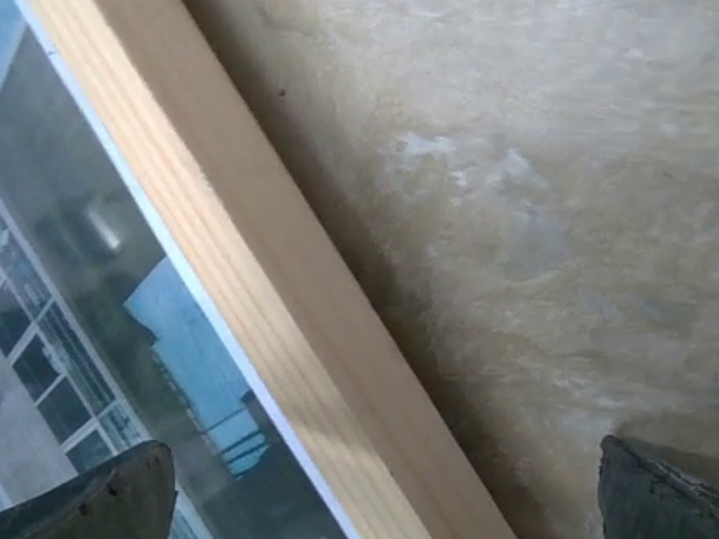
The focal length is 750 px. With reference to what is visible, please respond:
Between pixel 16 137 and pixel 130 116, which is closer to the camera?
pixel 130 116

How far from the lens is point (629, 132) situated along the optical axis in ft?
0.413

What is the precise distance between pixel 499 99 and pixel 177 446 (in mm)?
137

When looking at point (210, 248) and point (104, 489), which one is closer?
point (104, 489)

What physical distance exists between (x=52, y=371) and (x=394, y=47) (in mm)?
169

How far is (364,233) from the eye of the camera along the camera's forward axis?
0.552ft

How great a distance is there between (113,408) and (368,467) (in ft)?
0.377

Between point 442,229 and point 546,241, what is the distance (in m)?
0.023

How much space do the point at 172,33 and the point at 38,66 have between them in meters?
0.054

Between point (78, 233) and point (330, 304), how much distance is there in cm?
9.3

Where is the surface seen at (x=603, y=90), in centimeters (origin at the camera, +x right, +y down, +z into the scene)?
(4.1, -3.0, 12.7)

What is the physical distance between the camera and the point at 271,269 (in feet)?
0.497

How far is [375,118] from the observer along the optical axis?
15.7cm

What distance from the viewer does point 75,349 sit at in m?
0.238

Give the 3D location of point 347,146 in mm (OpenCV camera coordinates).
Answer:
(-2, -26, 164)

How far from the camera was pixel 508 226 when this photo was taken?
14.5cm

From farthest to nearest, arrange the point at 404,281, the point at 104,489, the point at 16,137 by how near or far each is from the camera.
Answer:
the point at 16,137 > the point at 404,281 > the point at 104,489

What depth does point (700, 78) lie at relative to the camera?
0.383 ft

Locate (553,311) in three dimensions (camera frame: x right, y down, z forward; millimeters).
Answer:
(38, 8, 145)

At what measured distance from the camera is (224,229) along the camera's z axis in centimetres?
15.4

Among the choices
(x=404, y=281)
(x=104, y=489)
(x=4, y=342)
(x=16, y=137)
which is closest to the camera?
(x=104, y=489)

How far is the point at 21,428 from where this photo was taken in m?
0.288

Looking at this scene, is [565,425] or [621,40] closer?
[621,40]
